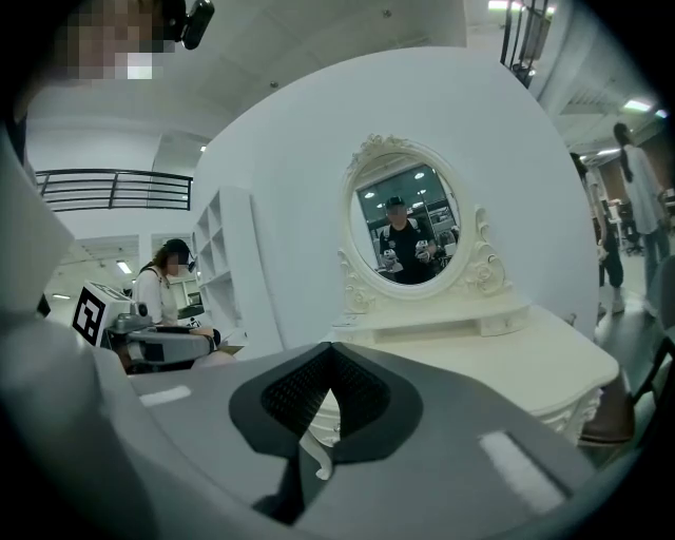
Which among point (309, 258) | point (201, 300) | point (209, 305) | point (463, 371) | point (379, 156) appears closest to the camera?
point (463, 371)

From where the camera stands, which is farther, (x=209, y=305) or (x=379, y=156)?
(x=209, y=305)

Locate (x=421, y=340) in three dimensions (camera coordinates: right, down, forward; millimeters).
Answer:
(316, 271, 518)

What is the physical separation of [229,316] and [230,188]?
1.210 m

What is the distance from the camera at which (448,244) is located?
533mm

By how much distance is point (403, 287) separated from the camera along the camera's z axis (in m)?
0.610

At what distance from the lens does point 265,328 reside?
3.400 feet

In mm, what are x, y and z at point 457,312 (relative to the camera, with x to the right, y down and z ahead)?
(405, 153, 446)

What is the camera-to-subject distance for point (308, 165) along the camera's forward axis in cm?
82.7

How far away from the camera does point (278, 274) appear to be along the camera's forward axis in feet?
3.467

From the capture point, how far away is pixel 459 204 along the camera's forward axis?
0.477 metres

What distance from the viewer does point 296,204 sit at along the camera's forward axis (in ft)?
2.971

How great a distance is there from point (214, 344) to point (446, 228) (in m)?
0.727

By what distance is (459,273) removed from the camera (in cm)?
49.0

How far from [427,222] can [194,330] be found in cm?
72.3

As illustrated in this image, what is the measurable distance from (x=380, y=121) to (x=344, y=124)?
0.658 feet

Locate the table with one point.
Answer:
(528, 353)

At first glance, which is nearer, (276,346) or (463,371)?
(463,371)
